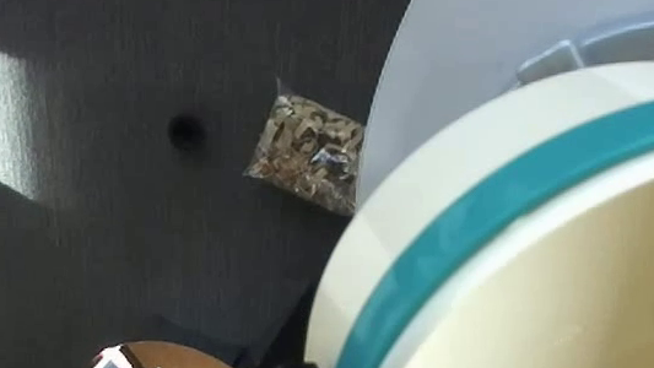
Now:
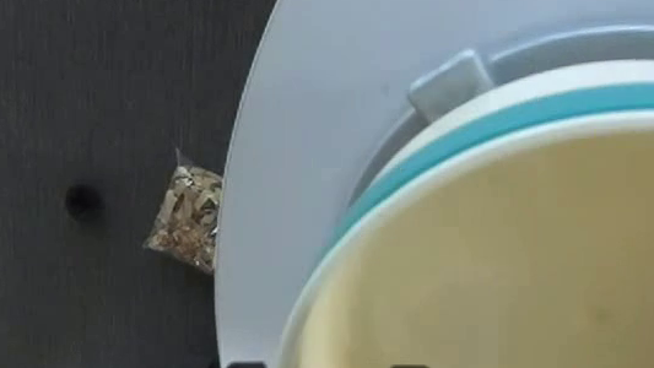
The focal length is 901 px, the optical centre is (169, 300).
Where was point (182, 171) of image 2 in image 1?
[282, 100]
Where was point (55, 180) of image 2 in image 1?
[158, 111]
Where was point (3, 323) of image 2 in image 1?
[108, 249]
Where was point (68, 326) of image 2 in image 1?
[170, 252]
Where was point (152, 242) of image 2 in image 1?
[253, 170]
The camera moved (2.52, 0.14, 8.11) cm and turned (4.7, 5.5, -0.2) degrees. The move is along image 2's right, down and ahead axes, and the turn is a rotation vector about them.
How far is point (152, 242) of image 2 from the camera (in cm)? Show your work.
In image 1: (253, 170)
Lens distortion: small
With the camera's turn undone = (253, 170) rotated by (-4.7, -5.5, 0.2) degrees = (166, 245)
Shift in x = 166 - 152 = 14 px
Pixels from centre = 166 - 169 = -3 px
Depth = (focal length * move right - pixels from centre * move ahead) / shift = (901 * 2.52 - (-3) * 8.11) / 14 = (2270.52 - (-24.33)) / 14 = 2294.85 / 14 = 163.9 cm
